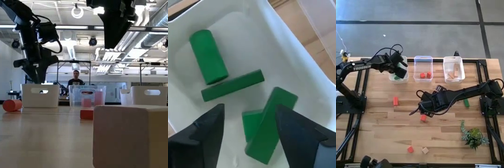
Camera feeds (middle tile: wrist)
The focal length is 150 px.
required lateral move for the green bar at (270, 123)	right
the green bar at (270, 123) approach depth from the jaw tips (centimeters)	3
